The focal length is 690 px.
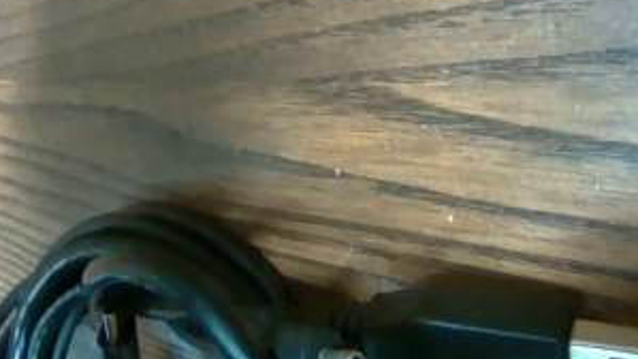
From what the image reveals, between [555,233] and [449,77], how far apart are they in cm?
2.6

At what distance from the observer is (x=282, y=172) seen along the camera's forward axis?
0.407ft

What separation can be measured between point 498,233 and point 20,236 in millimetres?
156

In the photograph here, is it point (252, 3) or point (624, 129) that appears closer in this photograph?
point (624, 129)

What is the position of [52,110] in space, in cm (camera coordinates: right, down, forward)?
(-6.7, -1.7, 17.3)

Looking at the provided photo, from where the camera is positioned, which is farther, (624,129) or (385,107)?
(385,107)

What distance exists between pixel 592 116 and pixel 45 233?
6.09 inches

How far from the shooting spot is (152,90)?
5.68 inches

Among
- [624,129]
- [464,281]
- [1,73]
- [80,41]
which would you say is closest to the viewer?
[624,129]

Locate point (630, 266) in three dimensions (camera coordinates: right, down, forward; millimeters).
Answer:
(39, 11, 87)

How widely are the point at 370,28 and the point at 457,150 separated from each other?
0.075ft

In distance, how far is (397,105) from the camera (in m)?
0.104

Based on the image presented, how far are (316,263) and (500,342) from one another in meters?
0.042

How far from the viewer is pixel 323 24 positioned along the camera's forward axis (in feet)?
0.361

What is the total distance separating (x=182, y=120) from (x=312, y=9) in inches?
1.66

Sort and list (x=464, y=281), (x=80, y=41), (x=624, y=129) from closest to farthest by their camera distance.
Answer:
(x=624, y=129) → (x=464, y=281) → (x=80, y=41)

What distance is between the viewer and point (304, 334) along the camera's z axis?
0.333 feet

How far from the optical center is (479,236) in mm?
100

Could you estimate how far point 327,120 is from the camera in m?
0.114

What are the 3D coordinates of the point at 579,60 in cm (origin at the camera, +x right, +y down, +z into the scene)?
(3.2, -1.5, 8.5)

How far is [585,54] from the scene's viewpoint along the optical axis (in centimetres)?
8.4

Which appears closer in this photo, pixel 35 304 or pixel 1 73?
pixel 35 304

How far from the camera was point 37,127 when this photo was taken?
0.595 feet
